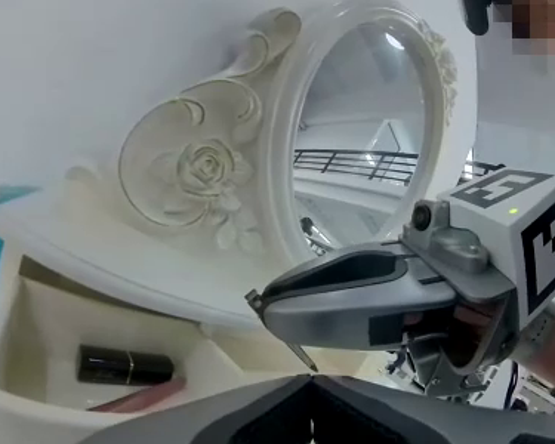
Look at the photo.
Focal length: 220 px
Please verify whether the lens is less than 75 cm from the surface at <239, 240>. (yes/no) Yes.
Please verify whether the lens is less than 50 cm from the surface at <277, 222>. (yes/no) Yes.
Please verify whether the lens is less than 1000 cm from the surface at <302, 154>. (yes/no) Yes.
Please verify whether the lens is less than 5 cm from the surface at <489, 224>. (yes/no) No.
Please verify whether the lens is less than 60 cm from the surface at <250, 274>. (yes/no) Yes.
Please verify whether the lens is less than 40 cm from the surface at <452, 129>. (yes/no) No.
